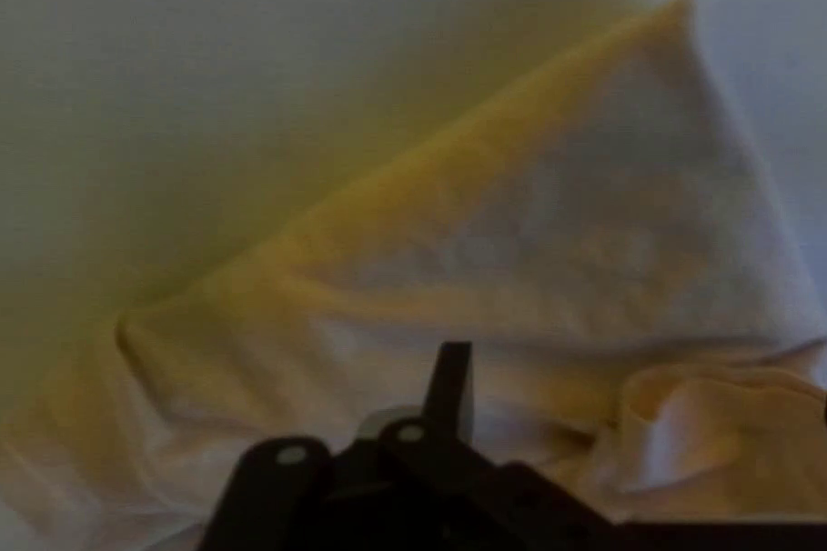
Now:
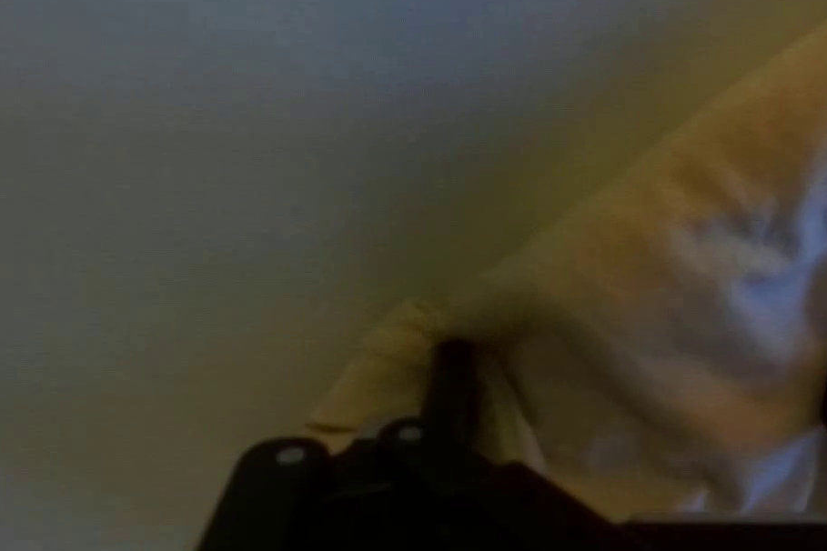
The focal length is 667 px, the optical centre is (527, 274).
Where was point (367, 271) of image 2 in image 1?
[123, 270]
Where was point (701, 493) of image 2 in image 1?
hidden
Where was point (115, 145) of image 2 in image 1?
out of view
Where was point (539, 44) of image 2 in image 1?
[216, 137]
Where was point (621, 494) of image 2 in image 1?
hidden
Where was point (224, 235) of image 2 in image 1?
[20, 234]
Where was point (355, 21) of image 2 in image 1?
[91, 110]
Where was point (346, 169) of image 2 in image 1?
[99, 201]
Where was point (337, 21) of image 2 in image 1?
[79, 109]
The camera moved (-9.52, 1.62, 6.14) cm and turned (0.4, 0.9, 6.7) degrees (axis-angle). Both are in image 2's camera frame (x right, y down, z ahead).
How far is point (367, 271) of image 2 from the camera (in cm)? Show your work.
Match in image 1: (123, 270)
Lens distortion: small
Without the rotation = (123, 270) rotated by (-0.4, -0.9, -6.7) degrees = (111, 323)
Parallax in x = 111 − 367 = -256 px
Pixels from centre = 111 − 527 = -416 px
Depth = (focal length × move right − pixels from centre × move ahead) ÷ parallax = (667 × (-9.52) − (-416) × 6.14) ÷ (-256) = (-6349.84 − (-2554.24)) ÷ (-256) = -3795.6 ÷ (-256) = 14.8 cm
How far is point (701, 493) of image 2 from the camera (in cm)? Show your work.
Match in image 1: hidden, so can't triangulate
Depth by eye ≈ 15.6 cm
